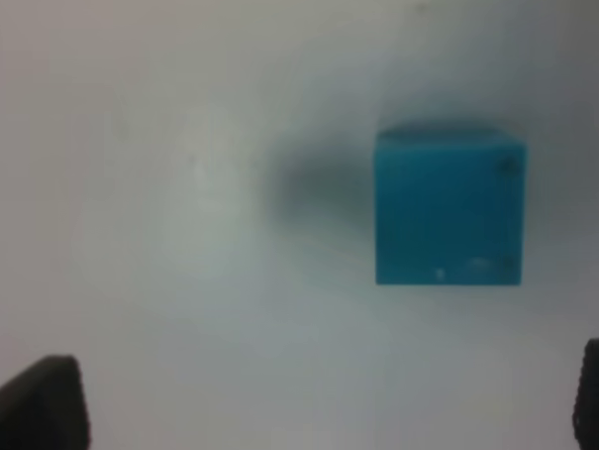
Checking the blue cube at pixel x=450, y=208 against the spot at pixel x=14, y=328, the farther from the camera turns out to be the spot at pixel x=14, y=328.
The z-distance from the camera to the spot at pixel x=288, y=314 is 0.21 m.
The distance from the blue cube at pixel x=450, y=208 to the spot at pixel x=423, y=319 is 0.06 m.
